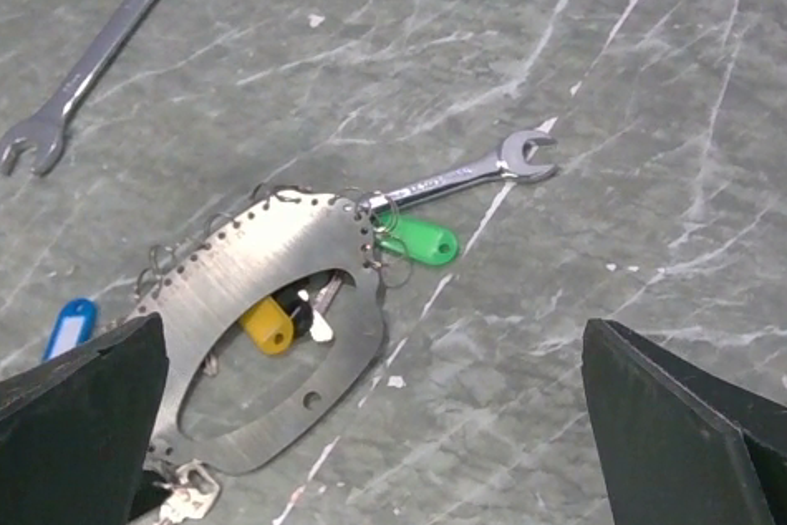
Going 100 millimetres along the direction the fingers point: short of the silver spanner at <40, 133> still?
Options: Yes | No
Yes
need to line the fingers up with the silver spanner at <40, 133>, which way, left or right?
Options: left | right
left
